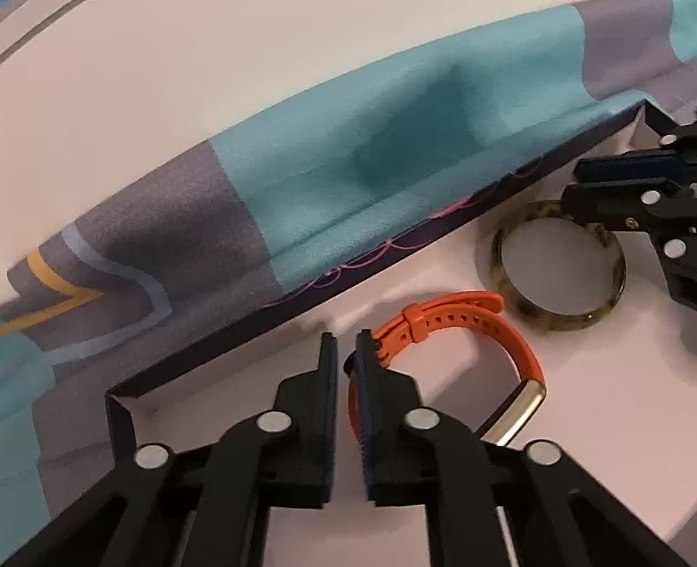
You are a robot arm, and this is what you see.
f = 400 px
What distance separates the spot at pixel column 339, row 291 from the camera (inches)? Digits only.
5.8
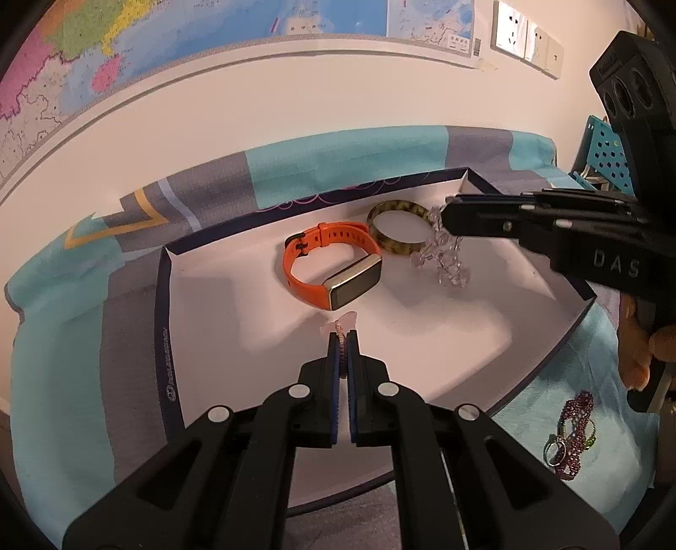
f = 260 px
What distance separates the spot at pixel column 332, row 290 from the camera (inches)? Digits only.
5.8
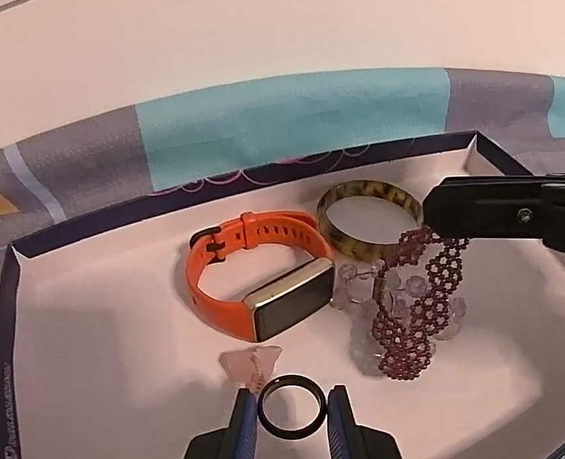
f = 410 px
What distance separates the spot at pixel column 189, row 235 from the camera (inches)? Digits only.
8.5
